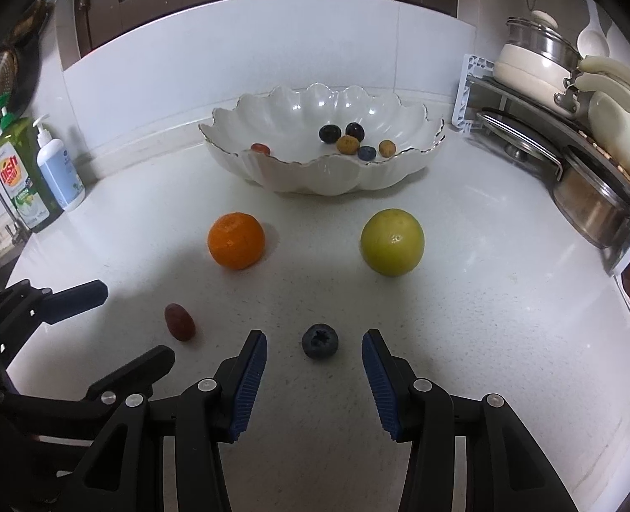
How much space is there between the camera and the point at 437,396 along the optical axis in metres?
0.07

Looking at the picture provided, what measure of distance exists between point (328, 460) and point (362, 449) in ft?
0.07

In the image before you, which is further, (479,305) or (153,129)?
(153,129)

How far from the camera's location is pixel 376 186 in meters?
0.23

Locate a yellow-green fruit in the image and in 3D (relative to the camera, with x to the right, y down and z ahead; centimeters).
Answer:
(393, 242), at (5.2, -0.9, 16.8)

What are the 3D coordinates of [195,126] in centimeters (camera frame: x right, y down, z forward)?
(-19.9, -21.9, 36.2)

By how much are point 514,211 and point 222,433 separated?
1.173 feet

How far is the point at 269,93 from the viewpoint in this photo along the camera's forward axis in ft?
1.13

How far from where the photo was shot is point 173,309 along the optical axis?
16.0 centimetres

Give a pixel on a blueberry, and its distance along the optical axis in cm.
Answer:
(320,341), 14.5 cm

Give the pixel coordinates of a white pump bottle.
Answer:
[58, 172]

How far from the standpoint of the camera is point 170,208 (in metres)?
0.26

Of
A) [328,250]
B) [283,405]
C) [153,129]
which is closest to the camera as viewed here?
[283,405]

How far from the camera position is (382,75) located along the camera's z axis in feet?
1.22

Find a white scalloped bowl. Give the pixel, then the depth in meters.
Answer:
(293, 175), 0.202 meters

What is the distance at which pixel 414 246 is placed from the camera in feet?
0.55

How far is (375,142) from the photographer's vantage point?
319mm

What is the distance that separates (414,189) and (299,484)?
0.29 m

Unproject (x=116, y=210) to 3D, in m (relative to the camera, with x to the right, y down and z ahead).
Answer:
(-0.272, -0.066, 0.274)

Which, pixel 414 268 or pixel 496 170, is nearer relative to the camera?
pixel 414 268

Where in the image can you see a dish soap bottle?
(21, 175)

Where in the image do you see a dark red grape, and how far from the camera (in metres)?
(179, 322), 0.154 metres

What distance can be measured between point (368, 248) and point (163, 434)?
163 mm
